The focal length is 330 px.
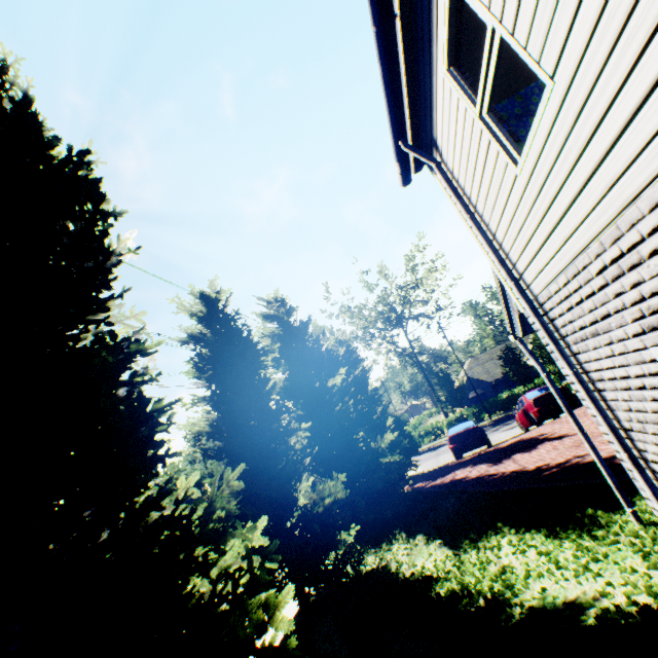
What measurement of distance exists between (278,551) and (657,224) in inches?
348

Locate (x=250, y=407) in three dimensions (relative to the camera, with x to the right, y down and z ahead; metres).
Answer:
(-1.94, 1.94, 8.10)

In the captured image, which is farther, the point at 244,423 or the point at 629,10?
the point at 244,423

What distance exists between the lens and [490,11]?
100 inches

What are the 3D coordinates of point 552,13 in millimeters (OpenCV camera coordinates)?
(1398, -1970, 2057)

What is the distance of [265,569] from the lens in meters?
4.42

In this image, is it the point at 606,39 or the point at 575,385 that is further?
the point at 575,385

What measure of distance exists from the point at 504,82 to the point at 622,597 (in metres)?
7.12

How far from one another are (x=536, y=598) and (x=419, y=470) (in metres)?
21.1

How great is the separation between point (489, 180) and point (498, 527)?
6848 millimetres

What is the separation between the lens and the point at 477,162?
3.97 metres

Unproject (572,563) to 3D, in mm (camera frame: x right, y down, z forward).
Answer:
(3681, 3556, 4980)

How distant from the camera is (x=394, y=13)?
3662 mm

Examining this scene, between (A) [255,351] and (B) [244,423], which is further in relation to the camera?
(A) [255,351]

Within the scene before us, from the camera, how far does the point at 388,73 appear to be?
4.23 m

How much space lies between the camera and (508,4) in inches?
92.7

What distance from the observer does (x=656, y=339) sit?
257 centimetres

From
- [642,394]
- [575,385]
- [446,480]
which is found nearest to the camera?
[642,394]

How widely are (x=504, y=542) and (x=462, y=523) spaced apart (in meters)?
1.42

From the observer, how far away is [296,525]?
8508 mm

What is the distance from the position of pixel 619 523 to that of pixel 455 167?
5954 mm

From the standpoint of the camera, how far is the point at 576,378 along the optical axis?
13.1 feet

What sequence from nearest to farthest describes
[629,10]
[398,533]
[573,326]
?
[629,10] < [573,326] < [398,533]
